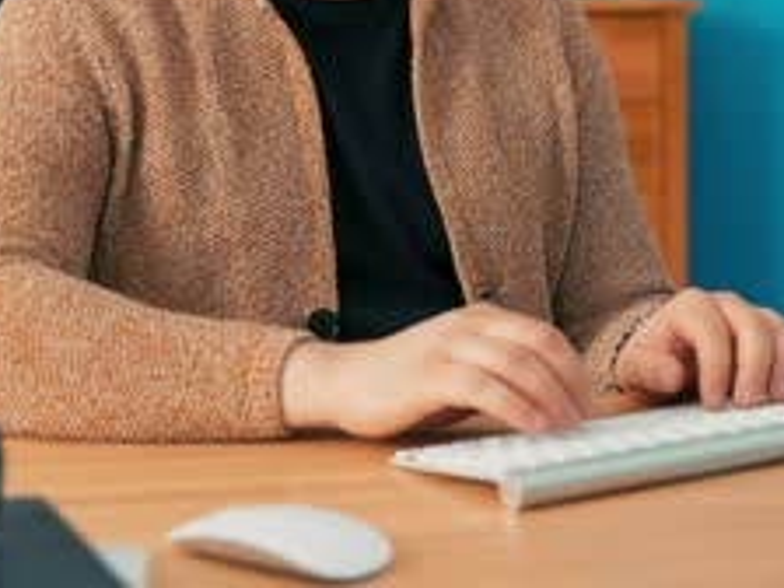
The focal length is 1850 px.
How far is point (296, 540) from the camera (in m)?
0.834
